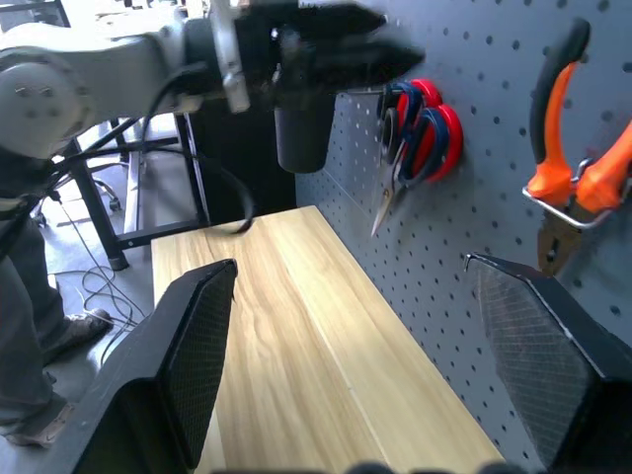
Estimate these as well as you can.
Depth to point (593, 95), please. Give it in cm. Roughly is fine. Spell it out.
Twenty centimetres
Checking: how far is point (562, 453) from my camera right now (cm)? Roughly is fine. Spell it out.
Seven centimetres
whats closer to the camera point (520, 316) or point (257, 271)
Point (520, 316)
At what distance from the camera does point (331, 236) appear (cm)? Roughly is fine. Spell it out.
Sixty-three centimetres
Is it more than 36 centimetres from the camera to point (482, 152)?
No
